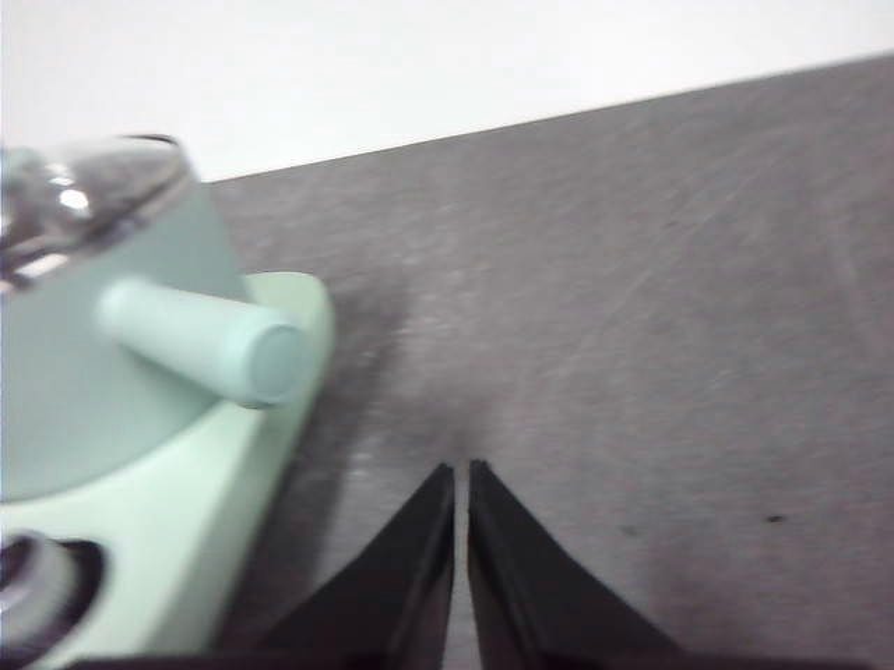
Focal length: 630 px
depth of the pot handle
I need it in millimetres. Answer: The depth is 187 millimetres.
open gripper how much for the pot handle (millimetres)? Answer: Somewhere near 28 millimetres.
